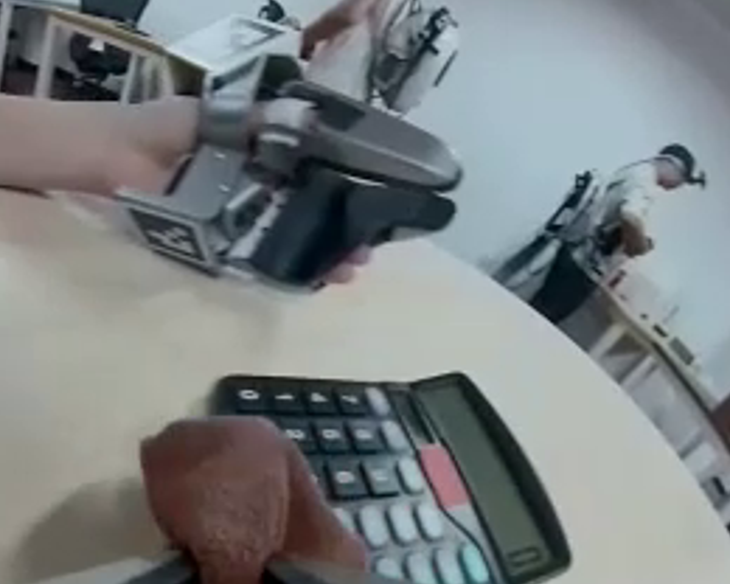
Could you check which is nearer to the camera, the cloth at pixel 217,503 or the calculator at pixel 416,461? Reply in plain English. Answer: The nearer to the camera, of the cloth at pixel 217,503 and the calculator at pixel 416,461, is the cloth.
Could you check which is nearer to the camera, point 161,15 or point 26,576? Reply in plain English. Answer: The nearer to the camera, of point 161,15 and point 26,576, is point 26,576.
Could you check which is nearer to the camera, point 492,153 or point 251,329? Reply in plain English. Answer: The nearer to the camera, of point 492,153 and point 251,329, is point 251,329.
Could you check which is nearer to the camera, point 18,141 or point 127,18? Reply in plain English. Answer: The nearer to the camera, of point 18,141 and point 127,18, is point 18,141.
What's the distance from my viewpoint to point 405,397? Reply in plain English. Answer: From the viewpoint of this photo, point 405,397 is 0.225 metres away.
